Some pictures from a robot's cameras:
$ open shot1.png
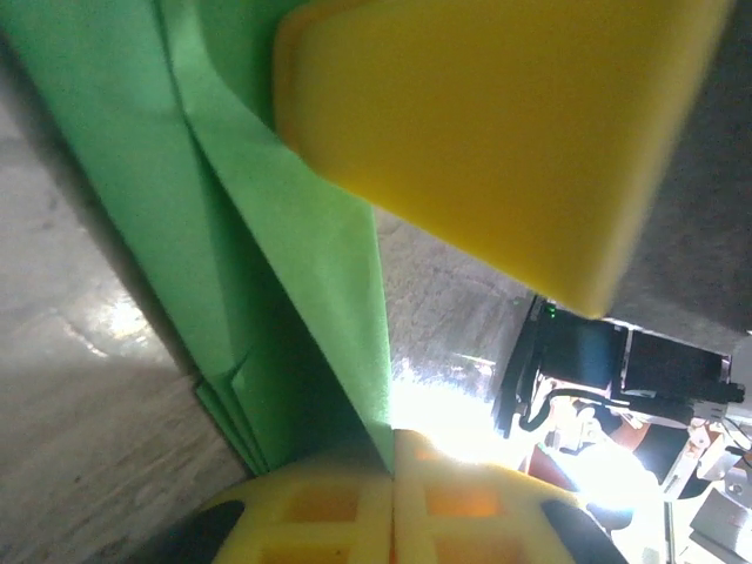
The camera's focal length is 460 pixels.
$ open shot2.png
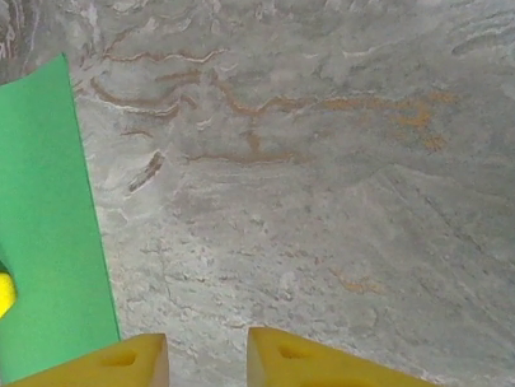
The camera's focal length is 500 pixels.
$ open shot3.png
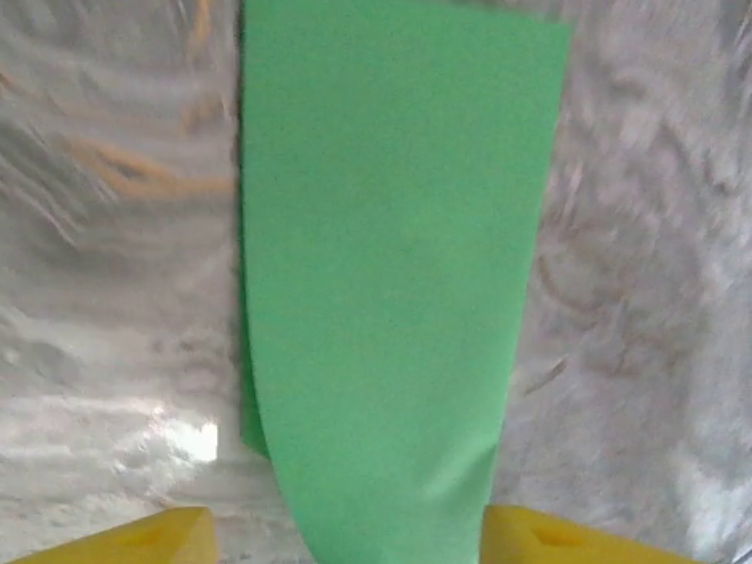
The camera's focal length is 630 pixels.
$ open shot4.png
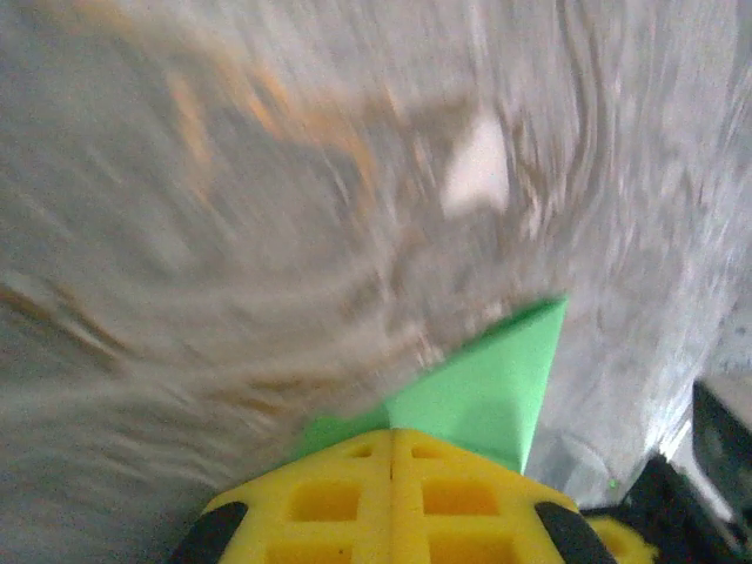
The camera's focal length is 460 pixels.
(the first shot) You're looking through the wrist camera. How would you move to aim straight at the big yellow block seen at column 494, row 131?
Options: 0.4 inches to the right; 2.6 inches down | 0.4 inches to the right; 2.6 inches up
0.4 inches to the right; 2.6 inches up
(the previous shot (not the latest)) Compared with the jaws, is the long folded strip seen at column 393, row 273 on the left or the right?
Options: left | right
right
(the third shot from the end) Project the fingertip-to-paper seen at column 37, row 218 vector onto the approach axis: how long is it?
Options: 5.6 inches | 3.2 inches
5.6 inches
